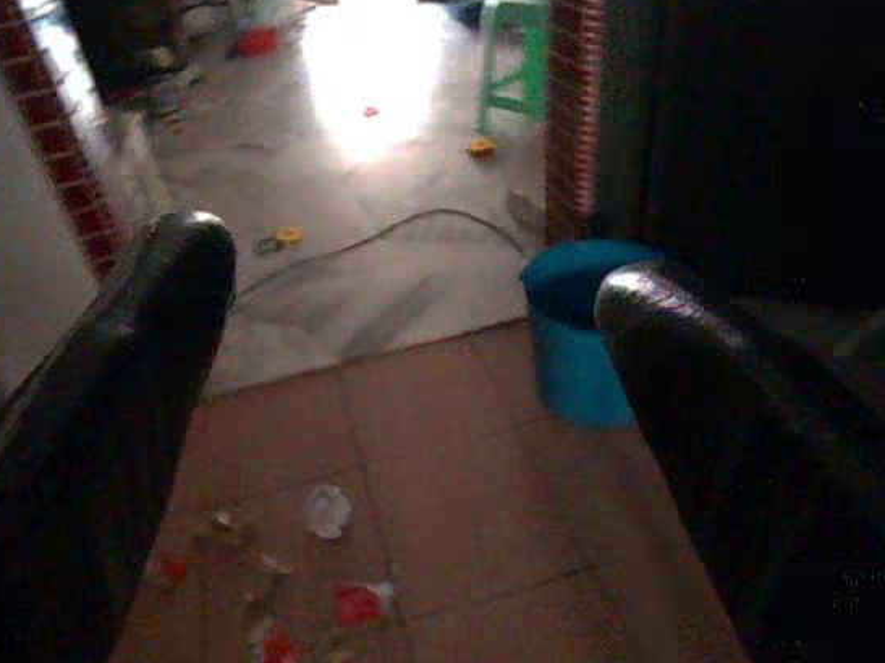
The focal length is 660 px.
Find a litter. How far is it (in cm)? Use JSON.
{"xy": [329, 508], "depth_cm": 108.0}
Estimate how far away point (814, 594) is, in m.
0.06
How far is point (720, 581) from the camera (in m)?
0.08
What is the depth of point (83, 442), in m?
0.06
